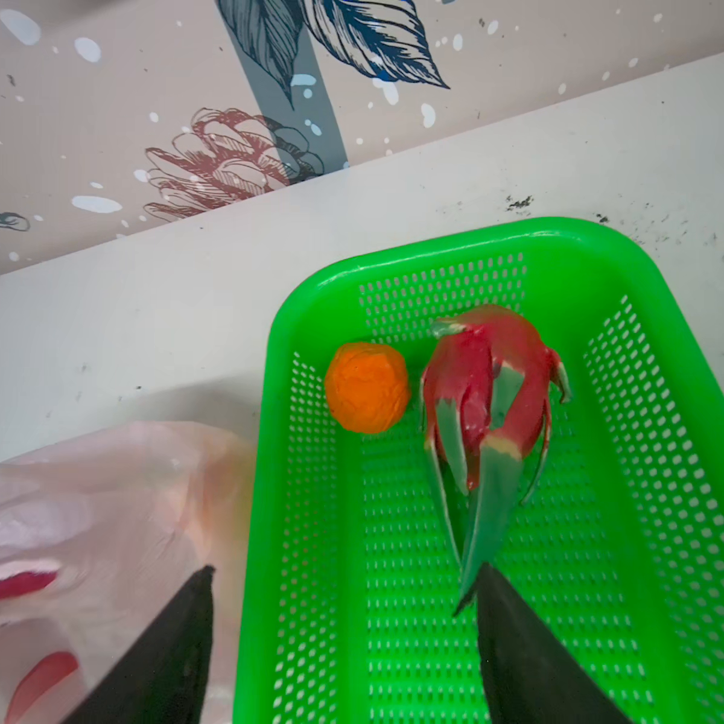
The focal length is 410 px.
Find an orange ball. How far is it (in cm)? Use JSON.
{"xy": [366, 381], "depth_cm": 30.7}
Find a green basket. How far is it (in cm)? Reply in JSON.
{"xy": [651, 554], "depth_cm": 25.0}
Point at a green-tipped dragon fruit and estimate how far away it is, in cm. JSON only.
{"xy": [490, 370], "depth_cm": 25.7}
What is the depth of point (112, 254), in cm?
60.3
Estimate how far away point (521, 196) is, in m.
0.442
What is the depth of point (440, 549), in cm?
30.0
